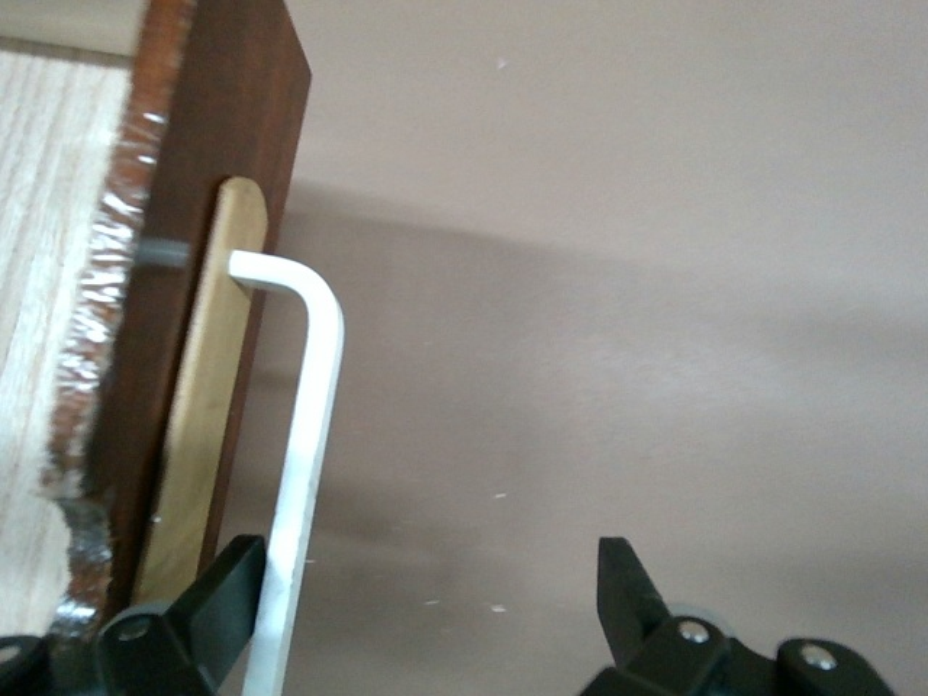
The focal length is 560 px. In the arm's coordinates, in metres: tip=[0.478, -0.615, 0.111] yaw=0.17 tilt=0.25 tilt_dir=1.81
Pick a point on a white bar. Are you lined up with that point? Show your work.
White bar: pixel (263, 271)
Going straight down, the gripper lands at: (453, 515)
Offset right in the picture ≈ -0.043 m
Offset up in the picture ≈ 0.082 m
Picture right, in the arm's axes = (cos(yaw), sin(yaw)) = (cos(0.17), sin(0.17)) = (0.986, 0.169)
Picture up, in the arm's axes = (-sin(yaw), cos(yaw)) = (-0.169, 0.986)
Move = offset right × picture right + offset up × picture up = -0.043 × (0.986, 0.169) + 0.082 × (-0.169, 0.986) = (-0.056, 0.074) m
Target = tip + move = (0.478, -0.615) + (-0.056, 0.074) = (0.422, -0.541) m
Length of the move = √((-0.056)² + 0.074²) = 0.093 m
Lined up (within 0.02 m)? 0.093 ≥ 0.02, so no
